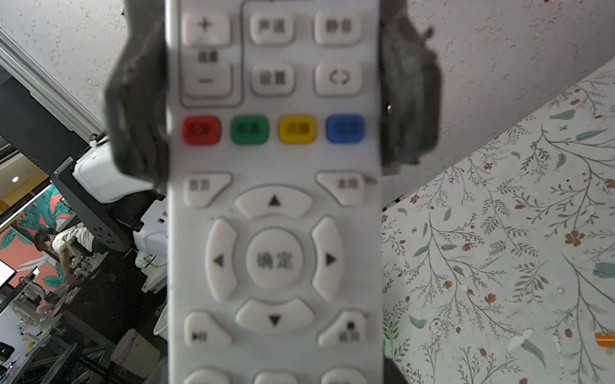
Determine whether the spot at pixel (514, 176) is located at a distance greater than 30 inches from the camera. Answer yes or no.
No
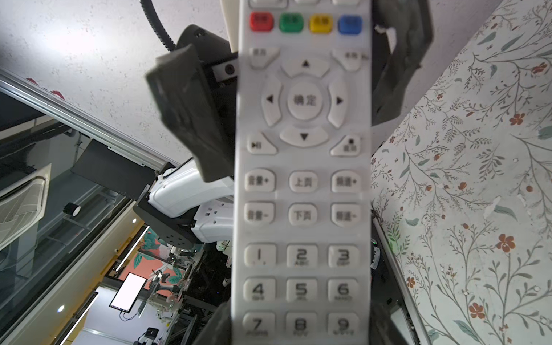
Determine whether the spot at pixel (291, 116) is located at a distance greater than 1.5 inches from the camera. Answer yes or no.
Yes
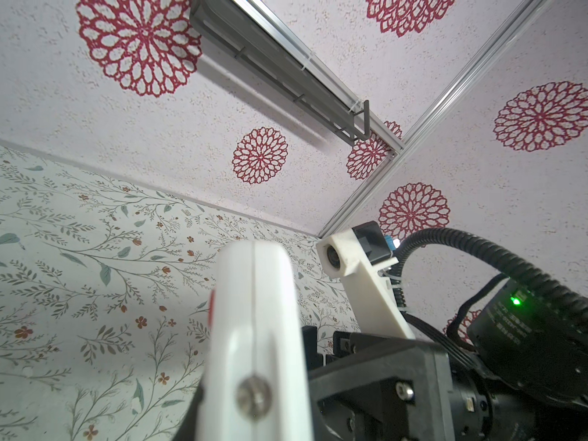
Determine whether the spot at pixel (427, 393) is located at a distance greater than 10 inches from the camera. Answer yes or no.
No
